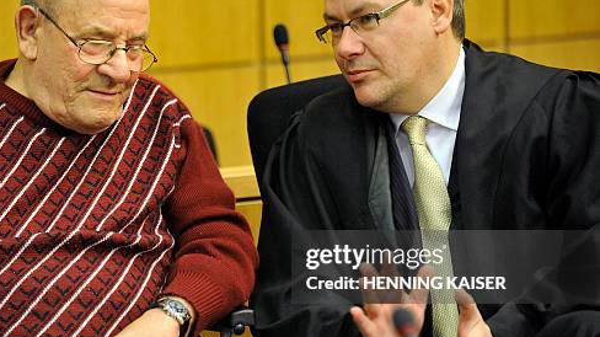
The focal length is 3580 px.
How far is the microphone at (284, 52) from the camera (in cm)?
450.8
